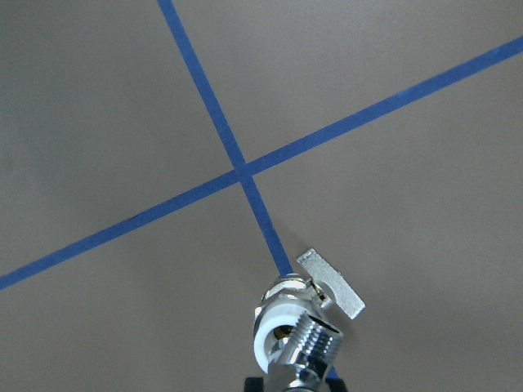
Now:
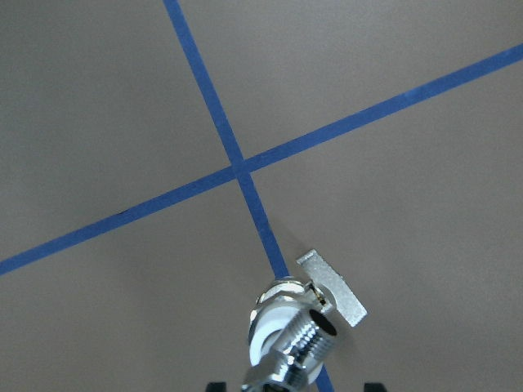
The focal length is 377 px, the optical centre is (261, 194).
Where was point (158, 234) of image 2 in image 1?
[167, 237]
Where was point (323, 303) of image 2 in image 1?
[322, 298]
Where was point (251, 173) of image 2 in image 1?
[253, 176]
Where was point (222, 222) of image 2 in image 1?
[227, 223]
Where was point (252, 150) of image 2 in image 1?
[253, 154]
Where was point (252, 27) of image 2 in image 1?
[249, 36]
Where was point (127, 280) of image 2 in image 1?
[140, 281]
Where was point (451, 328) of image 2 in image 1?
[449, 318]
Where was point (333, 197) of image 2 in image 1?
[332, 196]
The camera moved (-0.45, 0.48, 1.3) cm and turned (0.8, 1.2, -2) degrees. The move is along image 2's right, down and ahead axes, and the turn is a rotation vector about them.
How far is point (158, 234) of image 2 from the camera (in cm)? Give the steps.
Same point in image 1: (167, 237)
Lens distortion: small
Without the rotation = (167, 237) rotated by (-0.8, -1.2, 2) degrees = (157, 239)
Parallax in y = 239 - 234 = 5 px, too small to triangulate
Depth ≈ 27.9 cm
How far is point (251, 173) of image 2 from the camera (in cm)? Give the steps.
Same point in image 1: (253, 176)
Lens distortion: small
Without the rotation = (253, 176) rotated by (-0.8, -1.2, 2) degrees = (246, 181)
Parallax in y = 181 - 173 = 8 px, too small to triangulate
Depth ≈ 27.1 cm
